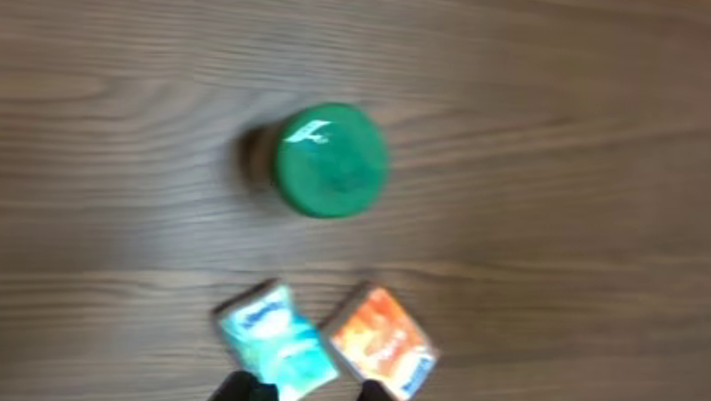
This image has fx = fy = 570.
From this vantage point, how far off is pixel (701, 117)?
54.9 centimetres

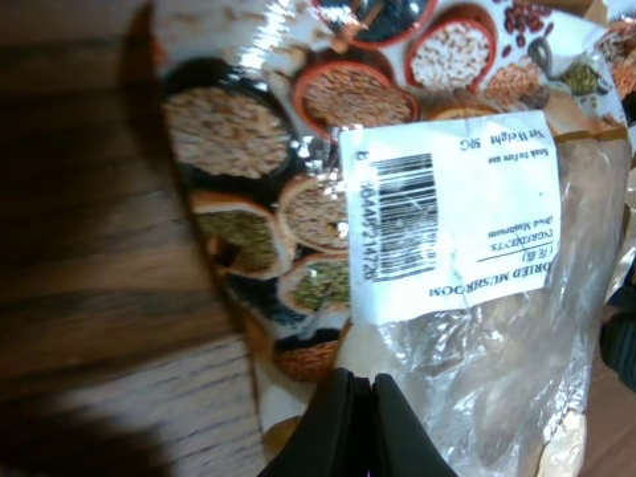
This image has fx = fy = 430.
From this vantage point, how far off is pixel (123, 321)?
9.1 centimetres

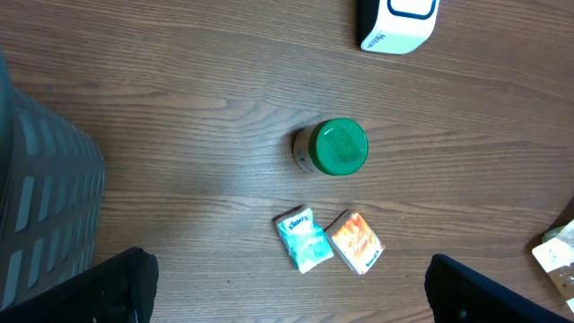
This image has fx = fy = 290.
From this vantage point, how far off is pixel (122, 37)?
34.3 centimetres

